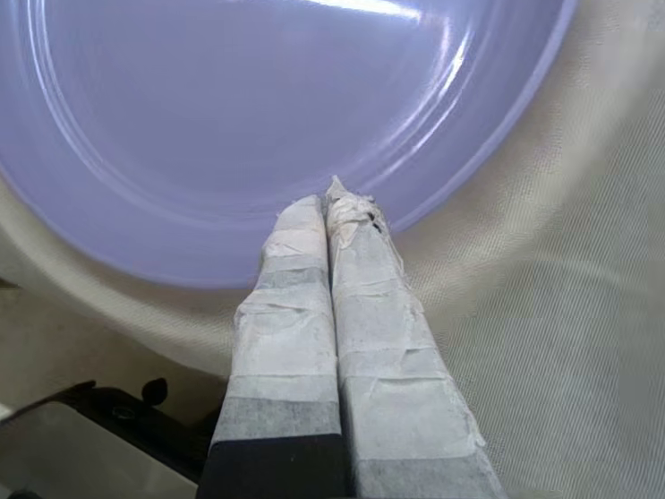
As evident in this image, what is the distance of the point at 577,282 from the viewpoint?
170 mm

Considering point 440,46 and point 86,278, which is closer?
point 440,46

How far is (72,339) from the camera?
834 mm

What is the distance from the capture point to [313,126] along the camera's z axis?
0.581 feet

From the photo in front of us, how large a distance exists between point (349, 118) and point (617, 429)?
0.118 m

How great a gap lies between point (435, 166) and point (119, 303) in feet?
0.389

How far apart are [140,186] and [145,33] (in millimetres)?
53

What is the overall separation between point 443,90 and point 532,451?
0.372ft

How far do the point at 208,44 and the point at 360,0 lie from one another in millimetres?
51

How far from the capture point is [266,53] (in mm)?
180

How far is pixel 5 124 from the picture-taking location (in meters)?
0.191

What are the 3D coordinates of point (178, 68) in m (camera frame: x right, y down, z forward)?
(-0.051, -0.060, 0.188)

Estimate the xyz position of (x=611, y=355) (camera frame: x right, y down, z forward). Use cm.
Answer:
(7.8, 2.9, 16.9)

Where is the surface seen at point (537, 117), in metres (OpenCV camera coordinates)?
(0.056, -0.036, 0.165)

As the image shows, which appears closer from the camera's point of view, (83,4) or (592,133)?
(592,133)

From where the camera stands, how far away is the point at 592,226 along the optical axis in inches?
6.50

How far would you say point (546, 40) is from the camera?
0.148 metres

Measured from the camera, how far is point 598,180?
0.163m

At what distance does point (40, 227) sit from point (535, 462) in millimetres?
187

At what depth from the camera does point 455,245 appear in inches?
6.86
